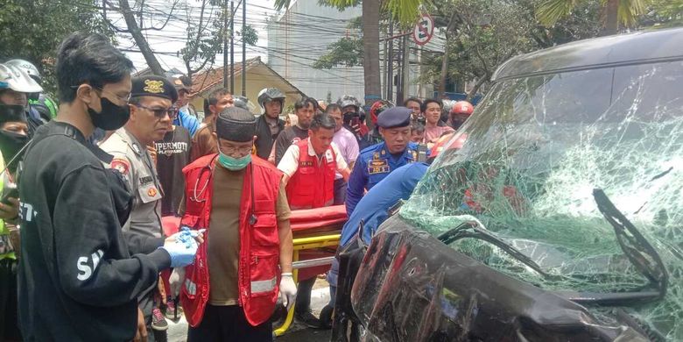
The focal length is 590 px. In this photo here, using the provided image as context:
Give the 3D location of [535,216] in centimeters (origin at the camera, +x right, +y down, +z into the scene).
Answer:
(63, 15, 190)

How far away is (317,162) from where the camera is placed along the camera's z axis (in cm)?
496

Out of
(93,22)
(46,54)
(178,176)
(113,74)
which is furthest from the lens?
(93,22)

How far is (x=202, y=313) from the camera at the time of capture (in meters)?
2.96

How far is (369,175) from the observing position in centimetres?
423

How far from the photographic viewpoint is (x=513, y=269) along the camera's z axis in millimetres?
1665

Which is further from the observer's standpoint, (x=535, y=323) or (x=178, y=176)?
(x=178, y=176)

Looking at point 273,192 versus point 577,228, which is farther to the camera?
point 273,192

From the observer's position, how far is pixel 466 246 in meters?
1.88

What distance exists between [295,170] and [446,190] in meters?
2.65

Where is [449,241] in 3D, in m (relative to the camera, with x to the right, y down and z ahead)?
(0.36, 0.23, 1.95)

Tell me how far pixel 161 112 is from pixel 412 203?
1.39 meters

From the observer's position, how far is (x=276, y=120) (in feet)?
22.0

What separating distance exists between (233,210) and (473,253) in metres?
1.53

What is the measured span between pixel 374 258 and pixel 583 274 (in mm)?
846

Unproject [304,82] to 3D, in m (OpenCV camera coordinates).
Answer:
(-3.11, -7.34, 48.88)

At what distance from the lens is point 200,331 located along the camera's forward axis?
10.0 ft

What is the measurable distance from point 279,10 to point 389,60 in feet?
48.2

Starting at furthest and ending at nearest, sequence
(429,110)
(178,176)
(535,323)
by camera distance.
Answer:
(429,110) → (178,176) → (535,323)

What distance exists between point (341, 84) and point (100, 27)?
31800 millimetres

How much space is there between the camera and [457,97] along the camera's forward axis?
3284cm

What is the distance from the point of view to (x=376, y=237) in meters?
2.31

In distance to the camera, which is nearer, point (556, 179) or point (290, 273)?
point (556, 179)
